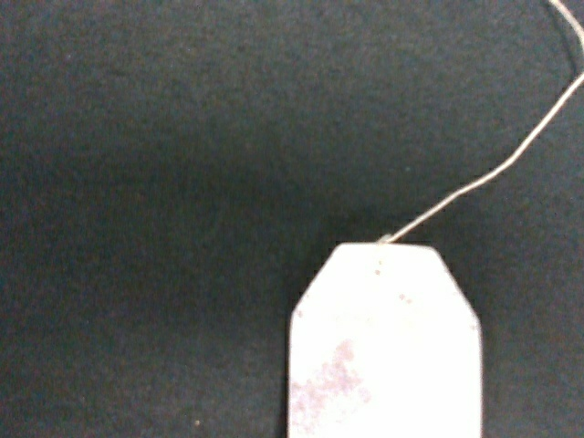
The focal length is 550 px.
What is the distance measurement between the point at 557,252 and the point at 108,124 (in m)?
0.11

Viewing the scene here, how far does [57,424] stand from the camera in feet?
0.42

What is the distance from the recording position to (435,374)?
0.12m

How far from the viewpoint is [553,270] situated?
126 millimetres

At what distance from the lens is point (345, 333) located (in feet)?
0.39

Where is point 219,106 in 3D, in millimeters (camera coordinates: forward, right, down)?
(128, -17, -26)

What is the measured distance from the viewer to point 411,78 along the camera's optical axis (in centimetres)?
12.7

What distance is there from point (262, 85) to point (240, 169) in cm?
2.0

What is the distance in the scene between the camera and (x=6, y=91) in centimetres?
12.8

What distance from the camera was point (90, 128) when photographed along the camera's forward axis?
0.420 ft

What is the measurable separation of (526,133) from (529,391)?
0.06 m

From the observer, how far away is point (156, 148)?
128 millimetres

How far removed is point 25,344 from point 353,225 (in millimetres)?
79

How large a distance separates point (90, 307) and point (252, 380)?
40 millimetres

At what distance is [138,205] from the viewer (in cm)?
12.7

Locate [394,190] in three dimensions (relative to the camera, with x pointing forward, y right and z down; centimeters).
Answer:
(12.7, 2.3, -0.7)

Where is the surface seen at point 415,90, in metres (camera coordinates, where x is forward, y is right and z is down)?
(0.127, 0.028, -0.029)

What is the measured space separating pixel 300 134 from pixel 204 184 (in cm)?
2.5
